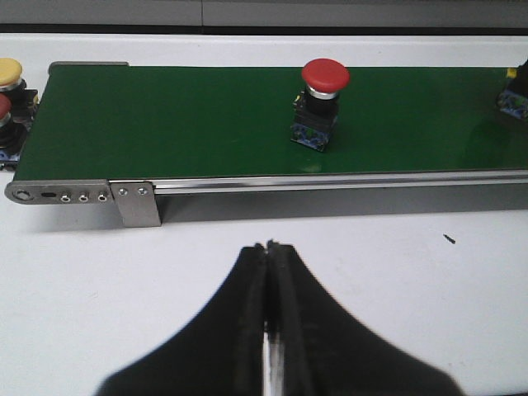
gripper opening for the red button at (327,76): 0.039m.
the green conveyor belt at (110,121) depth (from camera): 0.381m.
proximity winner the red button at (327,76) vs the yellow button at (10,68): The red button.
